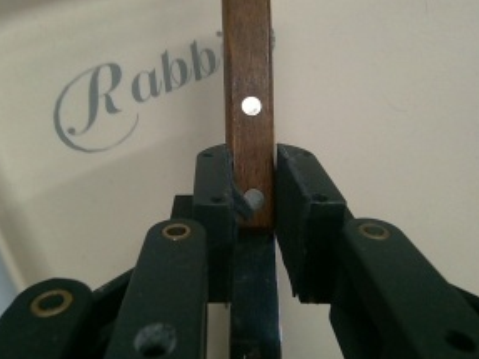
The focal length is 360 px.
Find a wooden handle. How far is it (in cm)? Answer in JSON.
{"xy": [251, 126], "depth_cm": 9.9}
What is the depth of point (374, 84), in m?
0.165
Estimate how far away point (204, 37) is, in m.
0.152
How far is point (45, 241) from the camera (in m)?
0.115
